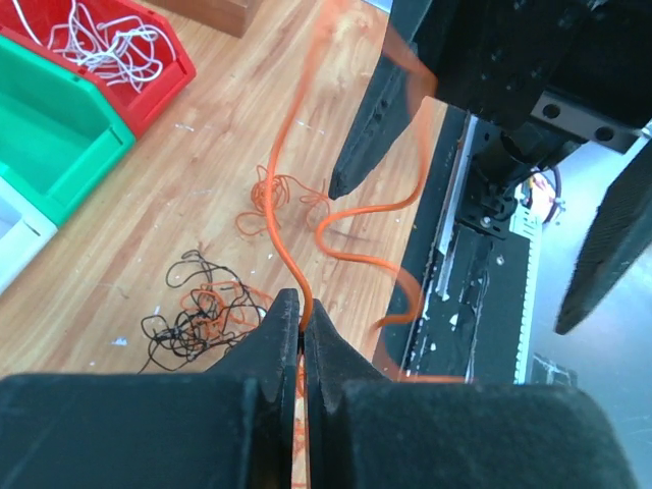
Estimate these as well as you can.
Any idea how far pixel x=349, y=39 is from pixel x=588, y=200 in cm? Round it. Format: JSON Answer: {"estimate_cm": 42}
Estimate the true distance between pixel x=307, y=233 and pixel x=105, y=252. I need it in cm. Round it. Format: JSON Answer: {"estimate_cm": 21}
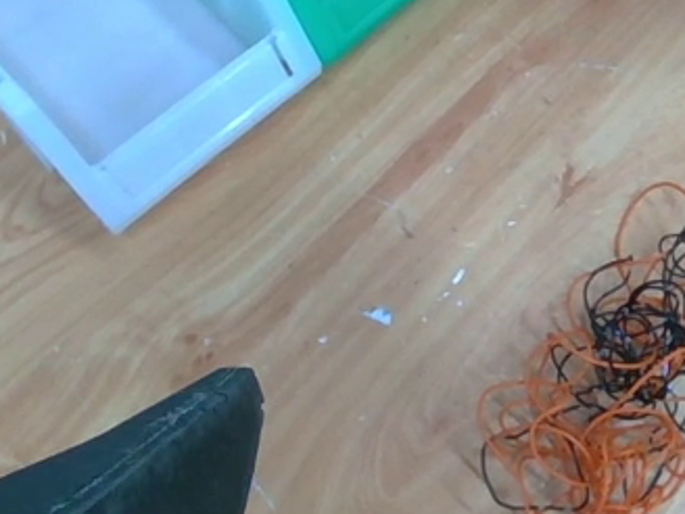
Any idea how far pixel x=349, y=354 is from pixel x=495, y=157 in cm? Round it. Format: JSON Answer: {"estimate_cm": 12}
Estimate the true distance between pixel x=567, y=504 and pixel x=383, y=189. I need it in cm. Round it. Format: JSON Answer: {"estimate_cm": 17}
